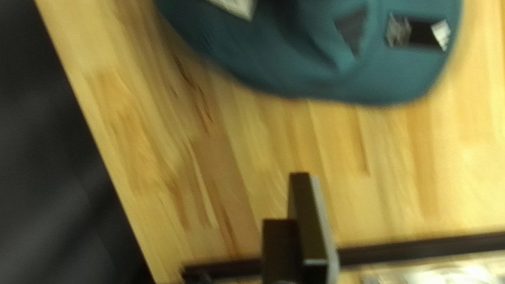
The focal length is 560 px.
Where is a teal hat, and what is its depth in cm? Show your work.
Location: (326, 23)
Opposite edges: (165, 17), (460, 17)
Apparent size = 460 - 165 = 295 px
True size ≈ 25.2 cm
Depth = focal length × true size / apparent size = 560 × 25.2 / 295 = 47.8 cm
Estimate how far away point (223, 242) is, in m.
0.668
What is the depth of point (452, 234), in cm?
60.5
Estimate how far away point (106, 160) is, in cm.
64.4
